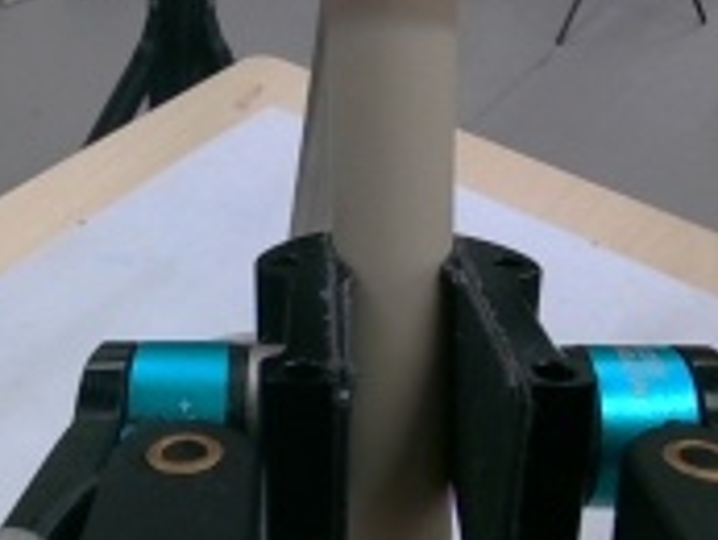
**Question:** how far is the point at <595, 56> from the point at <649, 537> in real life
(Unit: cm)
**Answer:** 251 centimeters

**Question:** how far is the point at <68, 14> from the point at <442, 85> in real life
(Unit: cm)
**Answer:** 224 centimeters

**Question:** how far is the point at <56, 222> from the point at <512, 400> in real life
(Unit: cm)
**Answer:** 51 centimeters

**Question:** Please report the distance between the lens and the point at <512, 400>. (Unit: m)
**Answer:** 0.07 meters

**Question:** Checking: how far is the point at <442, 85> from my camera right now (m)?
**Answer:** 0.09 meters

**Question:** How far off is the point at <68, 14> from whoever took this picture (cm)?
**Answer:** 213 centimeters

